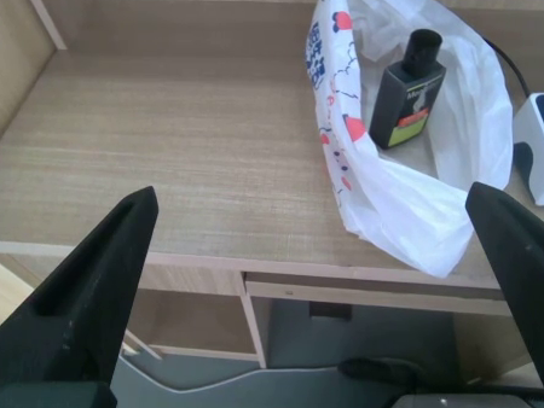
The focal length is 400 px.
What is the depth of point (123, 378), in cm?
92.4
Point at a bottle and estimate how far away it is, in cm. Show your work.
Location: (414, 76)
Edge pixels: (385, 148), (431, 30)
Apparent span = √((431 − 385)² + (148 − 30)²) = 127 px
Actual span ≈ 12.3 cm
Depth = focal length × actual span ÷ apparent span = 400 × 12.3 ÷ 127 = 38.7 cm
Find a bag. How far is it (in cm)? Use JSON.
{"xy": [400, 203], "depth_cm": 30.0}
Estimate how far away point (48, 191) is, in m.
0.413
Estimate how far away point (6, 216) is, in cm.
39.8
